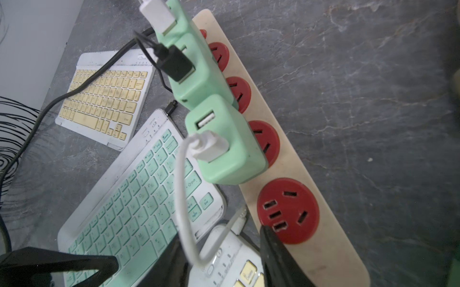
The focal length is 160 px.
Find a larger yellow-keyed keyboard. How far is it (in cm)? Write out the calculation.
Pixel: (99, 113)
Opposite edges: (90, 137), (120, 66)
Span in the image = sqrt((120 - 90)^2 + (137 - 66)^2) = 77 px
True span: about 12.2 cm
Distance = focal length * true span / span in the image = 160 * 12.2 / 77 = 25.4 cm
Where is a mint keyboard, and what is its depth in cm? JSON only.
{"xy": [131, 230], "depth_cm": 18.3}
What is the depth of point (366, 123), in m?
0.12
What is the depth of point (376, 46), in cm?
12.5
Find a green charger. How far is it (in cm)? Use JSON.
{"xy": [243, 162], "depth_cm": 7.1}
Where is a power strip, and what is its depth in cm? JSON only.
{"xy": [324, 254], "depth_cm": 8.9}
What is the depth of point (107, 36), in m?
0.32
